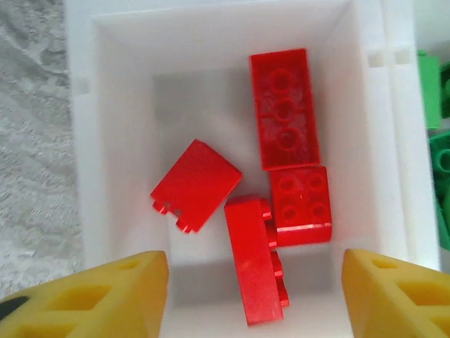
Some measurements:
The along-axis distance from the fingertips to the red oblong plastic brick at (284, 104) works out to 8.9 cm.
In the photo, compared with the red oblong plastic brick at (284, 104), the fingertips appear lower.
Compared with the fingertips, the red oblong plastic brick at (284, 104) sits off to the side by 1.6 cm to the right.
